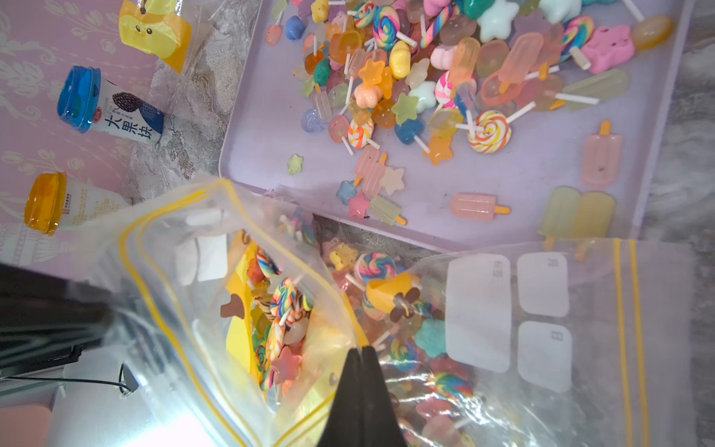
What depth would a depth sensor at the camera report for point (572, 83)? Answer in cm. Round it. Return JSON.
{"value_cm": 15}
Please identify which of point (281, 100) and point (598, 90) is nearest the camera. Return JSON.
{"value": "point (598, 90)"}
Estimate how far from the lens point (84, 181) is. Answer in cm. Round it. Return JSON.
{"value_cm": 52}
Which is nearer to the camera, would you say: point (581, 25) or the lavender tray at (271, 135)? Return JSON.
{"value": "point (581, 25)"}
